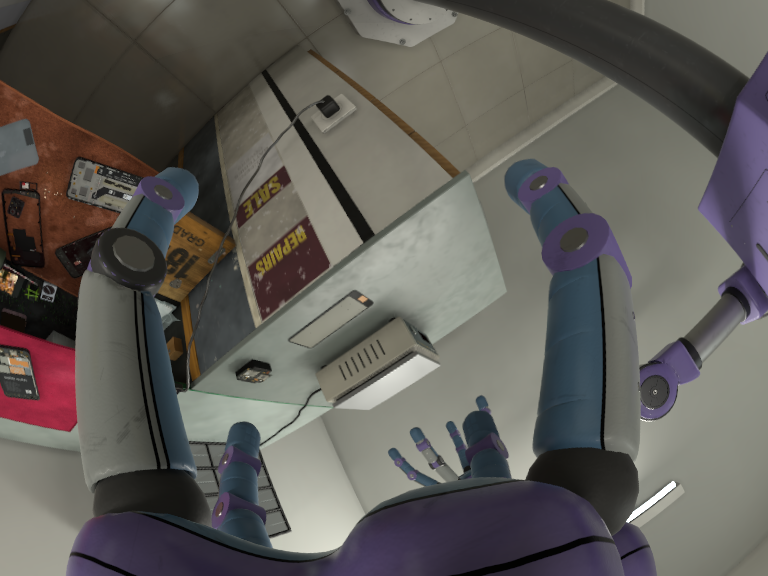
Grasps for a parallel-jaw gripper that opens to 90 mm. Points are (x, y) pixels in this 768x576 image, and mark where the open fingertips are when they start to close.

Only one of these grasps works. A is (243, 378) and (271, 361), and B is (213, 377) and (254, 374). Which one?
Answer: A

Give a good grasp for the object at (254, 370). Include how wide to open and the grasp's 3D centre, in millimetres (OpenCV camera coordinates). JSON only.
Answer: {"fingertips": [[233, 376], [259, 358]], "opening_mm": 69, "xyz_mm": [-243, 141, 551]}

